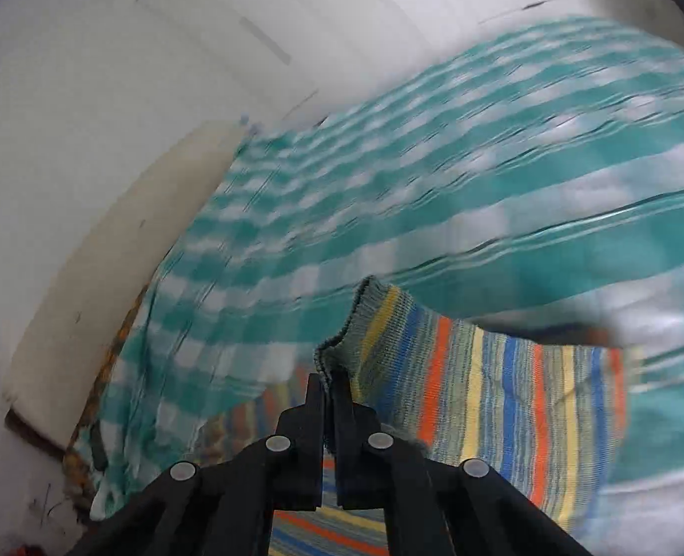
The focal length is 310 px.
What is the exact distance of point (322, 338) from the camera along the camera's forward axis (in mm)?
470

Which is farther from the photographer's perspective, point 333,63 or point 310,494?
point 333,63

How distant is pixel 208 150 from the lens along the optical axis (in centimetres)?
127.7

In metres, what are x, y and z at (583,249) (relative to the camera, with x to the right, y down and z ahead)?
(0.261, -0.036, 0.254)

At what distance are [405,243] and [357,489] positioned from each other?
0.443 meters

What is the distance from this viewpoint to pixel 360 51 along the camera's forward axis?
156.4 cm

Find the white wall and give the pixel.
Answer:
[72, 85]

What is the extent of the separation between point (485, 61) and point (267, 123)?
5.369ft

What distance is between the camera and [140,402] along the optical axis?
0.591 meters

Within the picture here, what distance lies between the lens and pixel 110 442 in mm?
523

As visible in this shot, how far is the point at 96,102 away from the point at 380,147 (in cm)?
142.6

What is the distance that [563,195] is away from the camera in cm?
31.0

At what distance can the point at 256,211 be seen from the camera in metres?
1.014

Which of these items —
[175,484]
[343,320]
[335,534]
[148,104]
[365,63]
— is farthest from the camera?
[365,63]

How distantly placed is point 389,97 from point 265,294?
3.167 ft

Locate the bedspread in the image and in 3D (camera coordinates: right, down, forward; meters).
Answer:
(420, 200), at (0.143, -0.141, 0.532)

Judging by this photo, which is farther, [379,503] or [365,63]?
[365,63]

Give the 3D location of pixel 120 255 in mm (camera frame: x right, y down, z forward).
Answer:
(-781, -96, 884)

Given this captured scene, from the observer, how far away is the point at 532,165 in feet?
1.241
